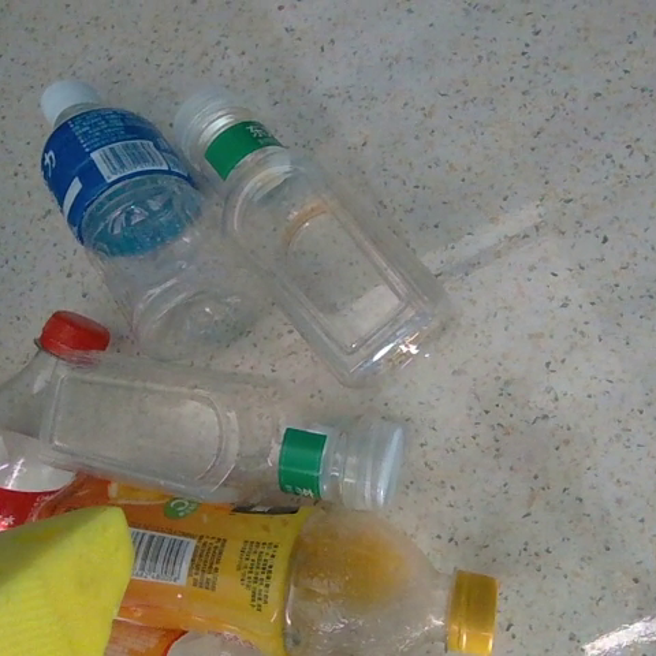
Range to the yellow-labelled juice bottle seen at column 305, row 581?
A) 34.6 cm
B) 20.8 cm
B) 20.8 cm
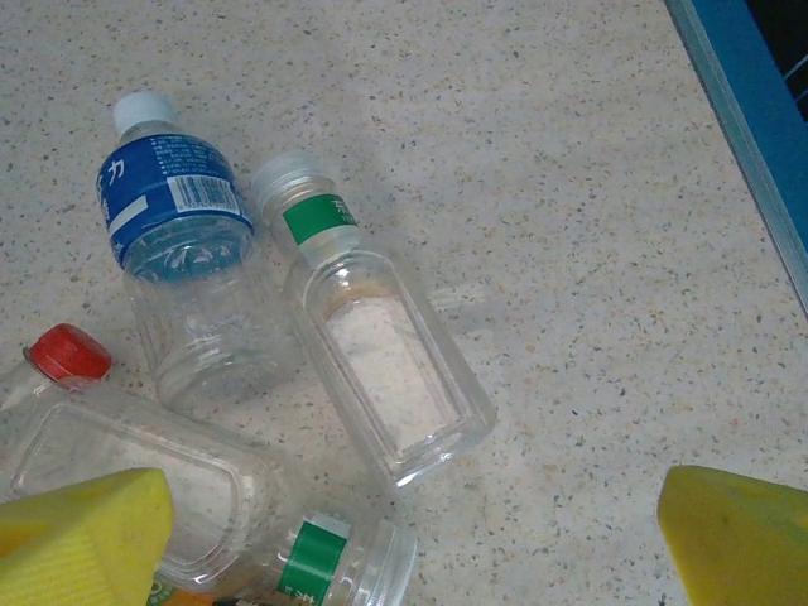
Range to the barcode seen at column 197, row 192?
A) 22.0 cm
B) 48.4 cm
A) 22.0 cm
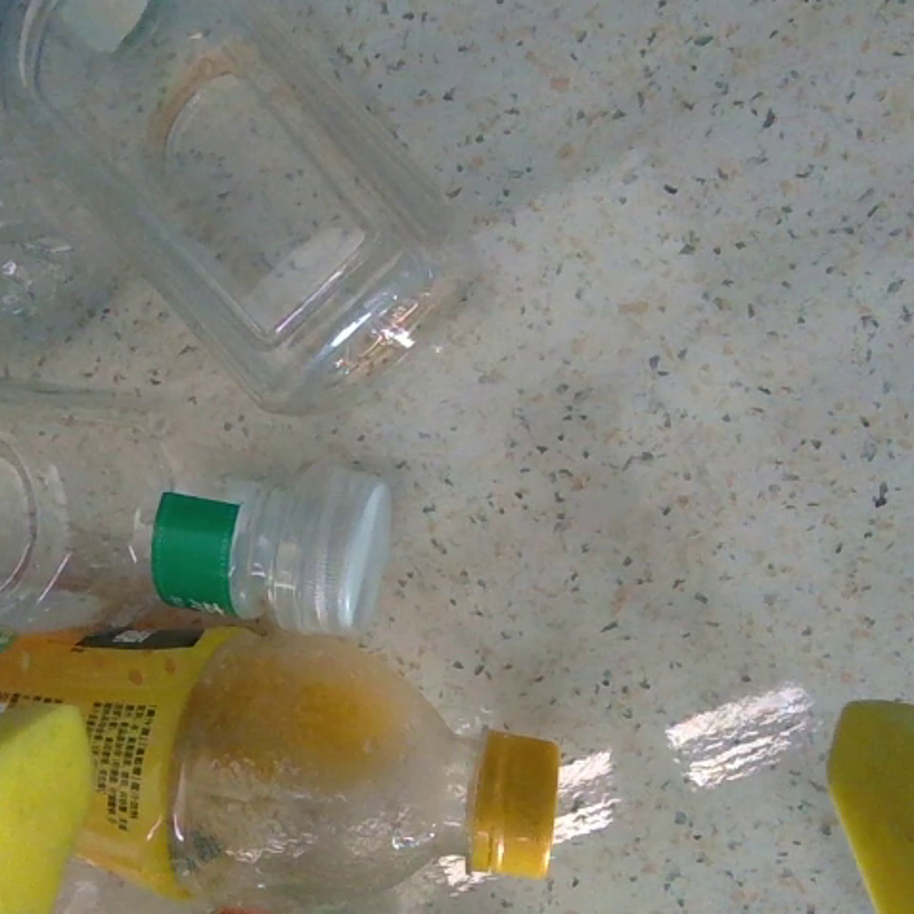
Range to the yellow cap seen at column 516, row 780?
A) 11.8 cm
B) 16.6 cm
B) 16.6 cm
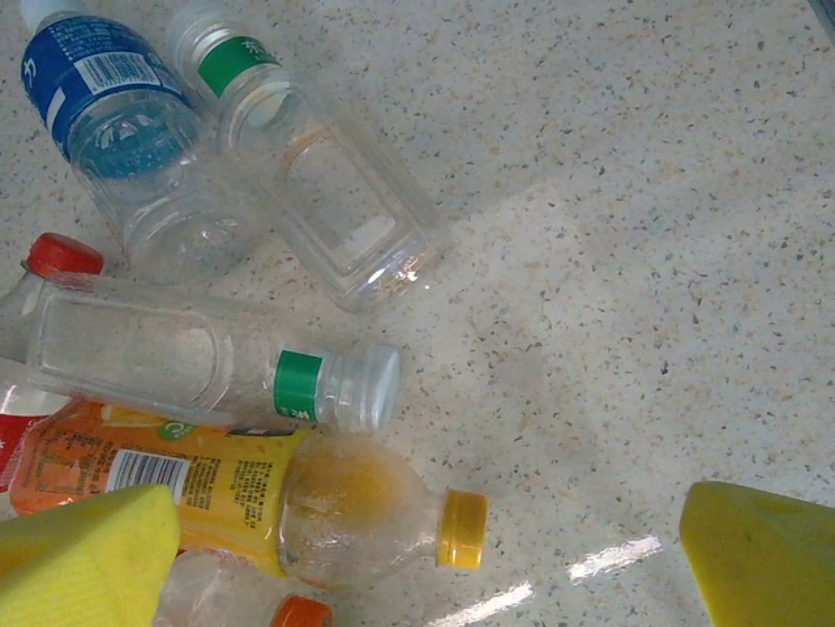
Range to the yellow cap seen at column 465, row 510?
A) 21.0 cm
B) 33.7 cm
A) 21.0 cm
